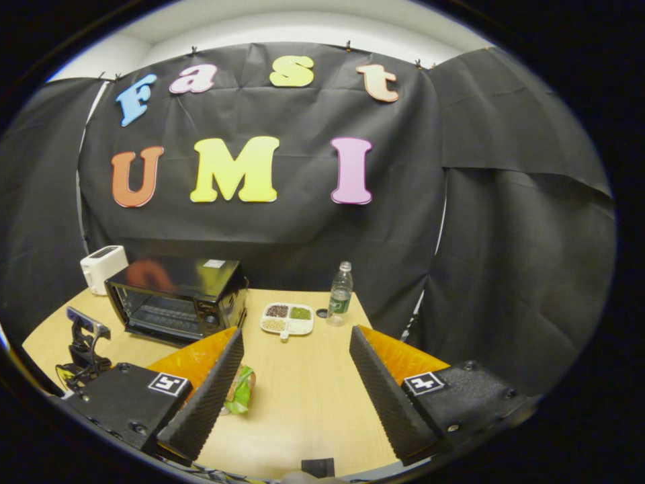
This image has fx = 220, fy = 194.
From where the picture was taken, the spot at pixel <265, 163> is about 746 mm away.
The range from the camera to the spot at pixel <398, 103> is 724 mm.
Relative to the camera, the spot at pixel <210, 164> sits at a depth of 698 mm.
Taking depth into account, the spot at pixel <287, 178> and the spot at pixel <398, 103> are 651 mm apart.
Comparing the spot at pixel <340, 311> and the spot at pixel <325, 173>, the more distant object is the spot at pixel <325, 173>.
